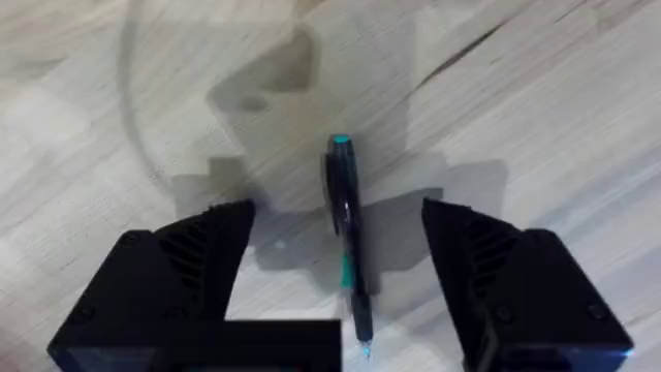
Quick one: depth of the spot at pixel (304, 51)? (Unit: cm) Answer in a sentence.

The image puts the spot at pixel (304, 51) at a depth of 18.3cm.

Quick one: depth of the spot at pixel (308, 254)? (Unit: cm) Answer in a sentence.

The image puts the spot at pixel (308, 254) at a depth of 22.0cm.

Quick one: depth of the spot at pixel (121, 50)? (Unit: cm) Answer in a sentence.

The image puts the spot at pixel (121, 50) at a depth of 17.6cm.

